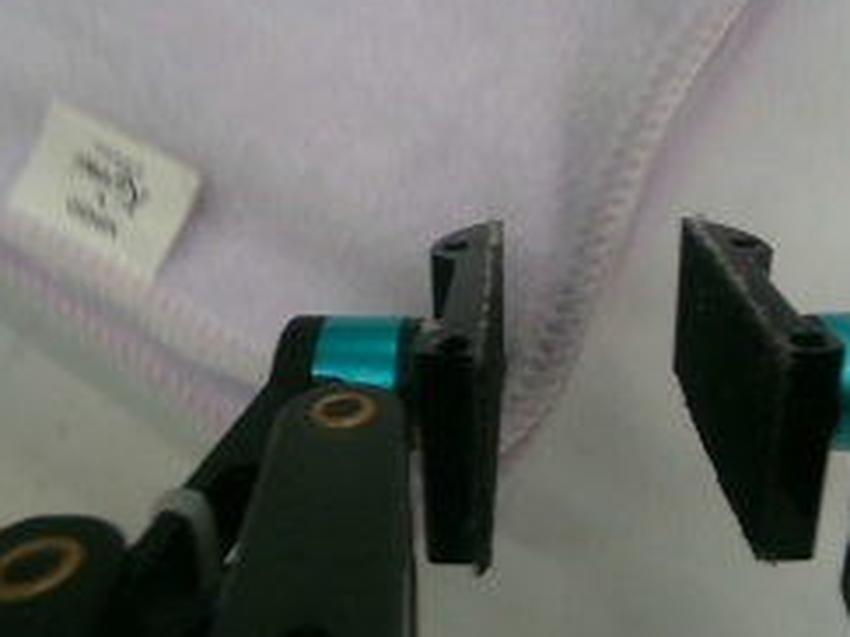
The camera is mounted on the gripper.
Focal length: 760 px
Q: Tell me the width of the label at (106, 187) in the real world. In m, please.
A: The span of the label at (106, 187) from edge to edge is 0.027 m.
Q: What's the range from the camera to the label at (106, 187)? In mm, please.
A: Measured from the camera, the label at (106, 187) is 168 mm away.
